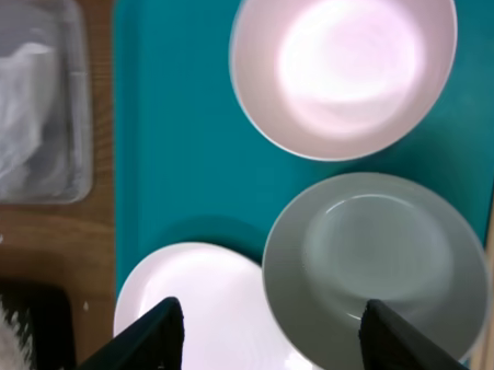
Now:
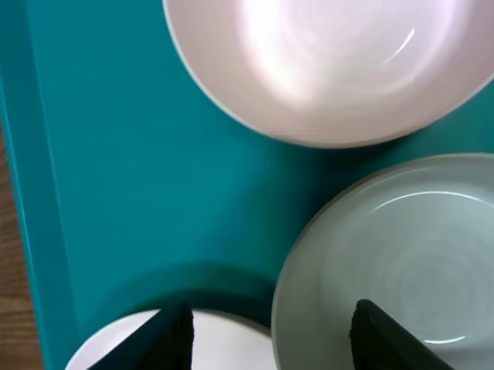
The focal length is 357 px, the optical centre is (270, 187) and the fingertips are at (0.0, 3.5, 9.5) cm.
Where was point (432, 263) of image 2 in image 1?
[373, 243]
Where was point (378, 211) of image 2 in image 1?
[343, 204]
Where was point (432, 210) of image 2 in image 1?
[378, 209]
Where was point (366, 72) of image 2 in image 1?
[353, 111]
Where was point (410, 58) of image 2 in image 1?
[382, 107]
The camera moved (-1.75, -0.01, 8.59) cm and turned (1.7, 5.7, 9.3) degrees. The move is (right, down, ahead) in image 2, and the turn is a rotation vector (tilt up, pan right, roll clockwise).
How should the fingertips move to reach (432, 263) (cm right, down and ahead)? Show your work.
Match in image 1: (373, 243)
Lens distortion: small
Without the rotation = (373, 243) rotated by (-1.7, -5.7, -9.3) degrees = (344, 238)
Parallax in x = 344 - 432 = -88 px
Pixels from centre = 344 - 270 = 74 px
Depth = (focal length · move right - pixels from centre · move ahead) / parallax = (357 · (-1.75) - 74 · 8.59) / (-88) = (-624.75 - 635.66) / (-88) = -1260.41 / (-88) = 14.3 cm
Right of the camera = (x - centre x) · depth / focal length = (432 - 270) · 14.3 / 357 = 6.5 cm
Down from the camera = (y - centre y) · depth / focal length = (263 - 187) · 14.3 / 357 = 3.0 cm
Offset = (right, down, depth) - fingertips = (6.5, 3.0, 14.3) - (0.0, 3.5, 9.5) = (6.5, -0.5, 4.8) cm
Between the fingers? no
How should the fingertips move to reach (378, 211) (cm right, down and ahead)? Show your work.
Match in image 1: (343, 204)
Lens distortion: small
Without the rotation = (343, 204) rotated by (-1.7, -5.7, -9.3) degrees = (309, 205)
Parallax in x = 309 - 378 = -69 px
Pixels from centre = 309 - 270 = 39 px
Depth = (focal length · move right - pixels from centre · move ahead) / parallax = (357 · (-1.75) - 39 · 8.59) / (-69) = (-624.75 - 335.01) / (-69) = -959.76 / (-69) = 13.9 cm
Right of the camera = (x - centre x) · depth / focal length = (378 - 270) · 13.9 / 357 = 4.2 cm
Down from the camera = (y - centre y) · depth / focal length = (211 - 187) · 13.9 / 357 = 0.9 cm
Offset = (right, down, depth) - fingertips = (4.2, 0.9, 13.9) - (0.0, 3.5, 9.5) = (4.2, -2.6, 4.4) cm
Between the fingers? no
